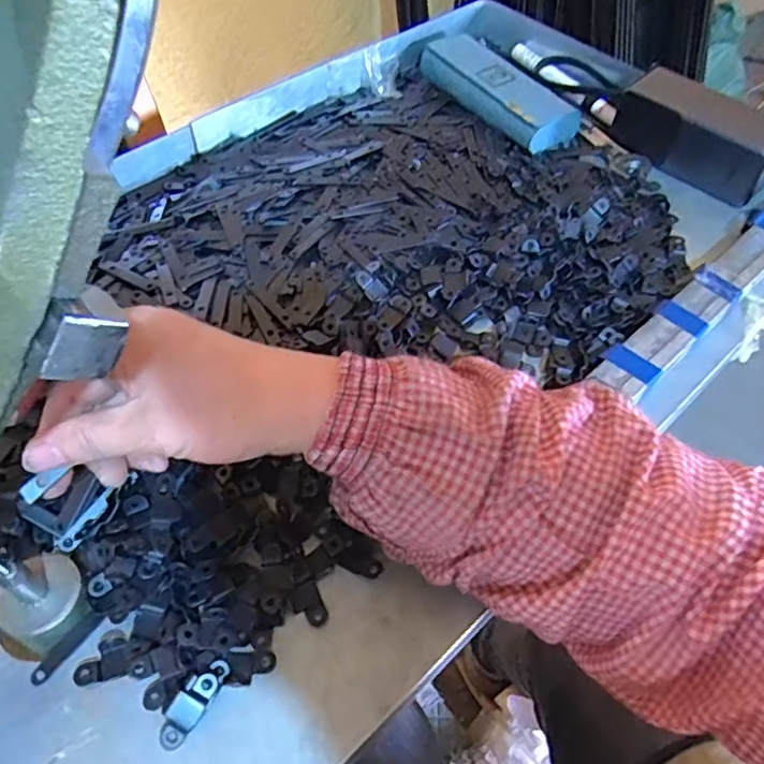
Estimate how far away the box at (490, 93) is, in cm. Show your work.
Endpoints: (428, 43), (569, 142)
Physical size ≈ 15.6 cm
Apparent size = √((569 - 428)² + (142 - 43)²) = 172 px
Focal length ≈ 630 px
Depth = focal length · physical size / apparent size = 630 · 15.6 / 172 = 57.1 cm
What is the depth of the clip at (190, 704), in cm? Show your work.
Endpoints: (222, 659), (161, 746)
Physical size ≈ 4.8 cm
Apparent size = √((222 - 161)² + (746 - 659)²) = 106 px
Depth = focal length · physical size / apparent size = 630 · 4.8 / 106 = 28.5 cm
